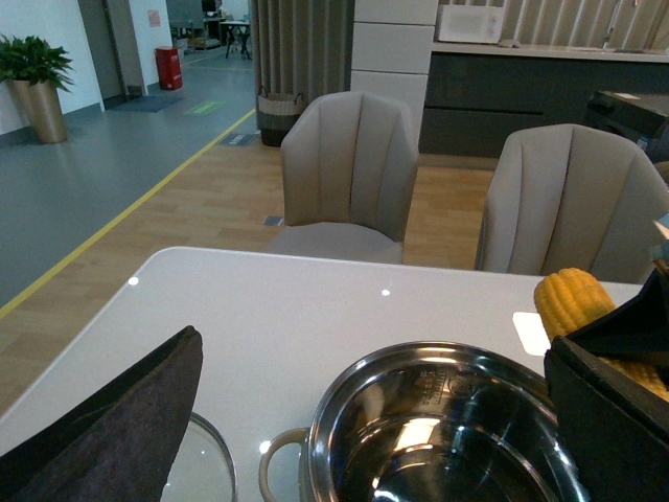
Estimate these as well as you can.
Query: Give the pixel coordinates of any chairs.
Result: (349, 166)
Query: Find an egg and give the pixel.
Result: I can't answer that: there isn't an egg in the photo.
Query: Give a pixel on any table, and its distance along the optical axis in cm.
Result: (293, 313), 67.5 centimetres
